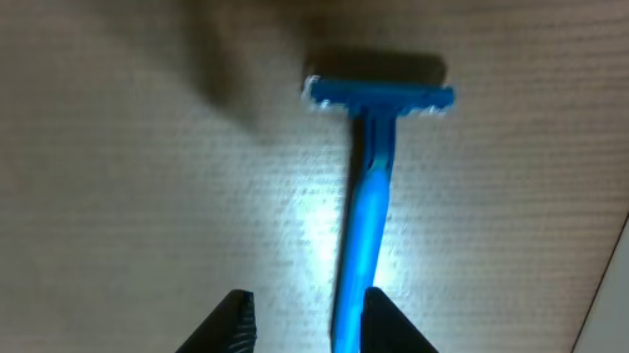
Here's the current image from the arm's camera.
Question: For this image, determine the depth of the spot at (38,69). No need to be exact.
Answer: 0.12 metres.

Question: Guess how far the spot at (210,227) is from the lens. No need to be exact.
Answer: 0.14 metres.

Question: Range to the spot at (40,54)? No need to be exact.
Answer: 0.11 metres.

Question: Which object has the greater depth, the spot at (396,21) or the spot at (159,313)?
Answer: The spot at (159,313).

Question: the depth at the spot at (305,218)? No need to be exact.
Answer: 0.14 metres.

